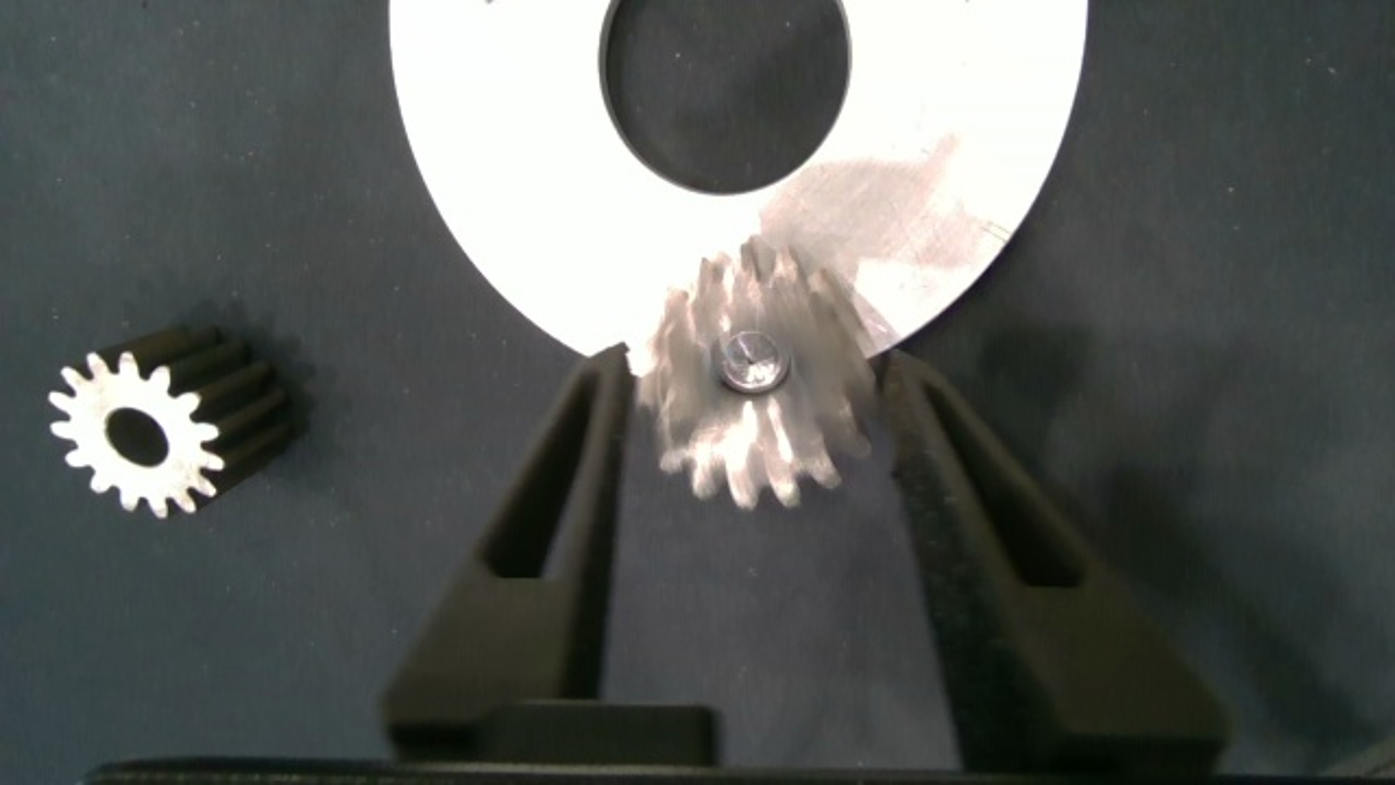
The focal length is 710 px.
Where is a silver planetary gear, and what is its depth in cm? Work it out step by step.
Location: (757, 389)
Endpoints: (649, 346), (873, 405)
Apparent size = sqrt((873 - 649)^2 + (405 - 346)^2) = 232 px
Real size ≈ 4.0 cm
Distance = focal length * real size / apparent size = 710 * 4.0 / 232 = 12.2 cm
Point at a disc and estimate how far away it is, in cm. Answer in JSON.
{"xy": [899, 210], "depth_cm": 14.9}
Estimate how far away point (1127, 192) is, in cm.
14.9
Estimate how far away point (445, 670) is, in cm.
6.8
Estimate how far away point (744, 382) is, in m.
0.122
